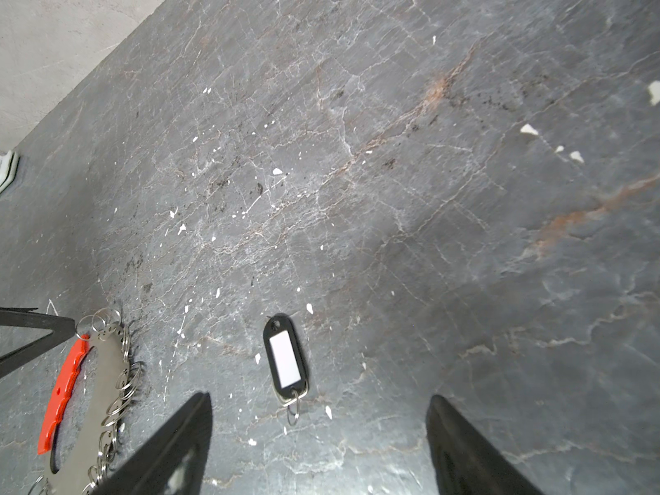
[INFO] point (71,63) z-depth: 18.0 inches
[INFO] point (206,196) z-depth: 9.8 inches
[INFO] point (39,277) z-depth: 14.8 inches
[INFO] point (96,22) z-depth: 16.2 inches
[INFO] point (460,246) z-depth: 5.8 inches
